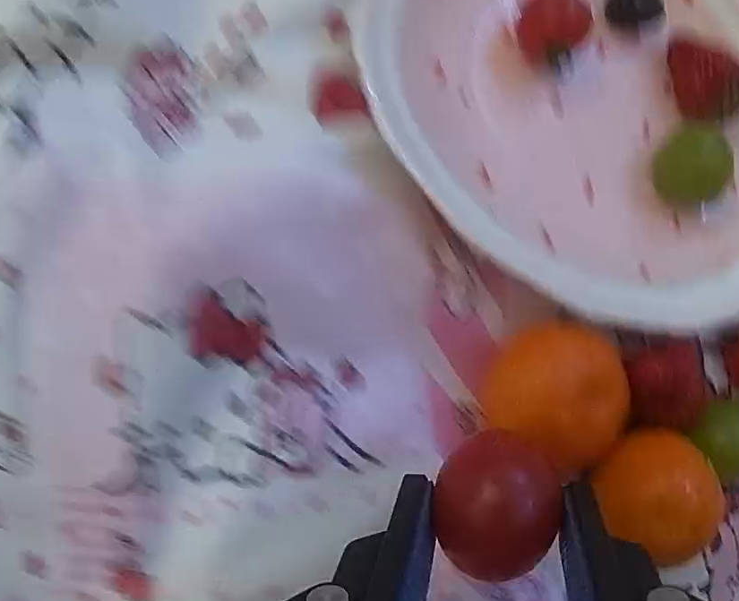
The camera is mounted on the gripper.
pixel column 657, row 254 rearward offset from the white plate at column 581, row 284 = 0.026 m
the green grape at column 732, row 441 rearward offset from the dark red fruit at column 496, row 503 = 0.046 m
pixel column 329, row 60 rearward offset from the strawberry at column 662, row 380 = 0.027 m
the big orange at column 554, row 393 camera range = 0.140 m
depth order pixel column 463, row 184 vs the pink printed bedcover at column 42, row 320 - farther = Pixel column 463, row 184
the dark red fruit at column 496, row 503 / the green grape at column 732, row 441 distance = 0.104 m
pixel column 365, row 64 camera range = 0.156 m
